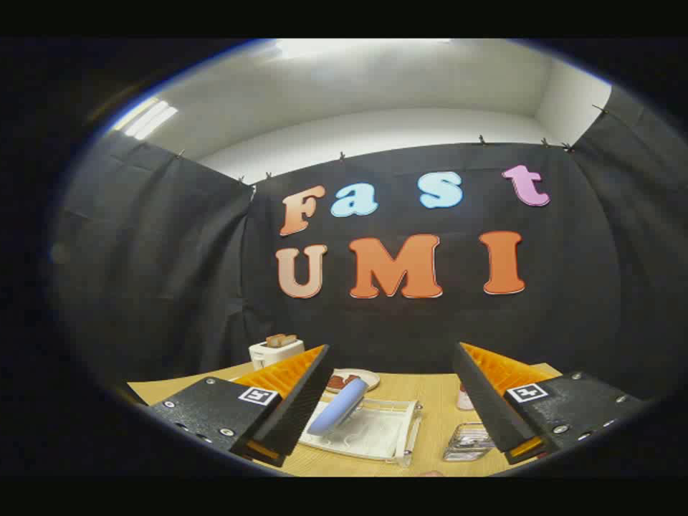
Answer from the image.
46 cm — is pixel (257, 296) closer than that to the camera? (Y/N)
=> N
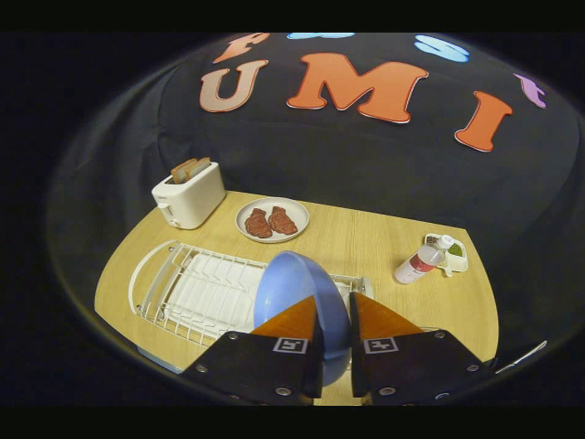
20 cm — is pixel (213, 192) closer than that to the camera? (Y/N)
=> N
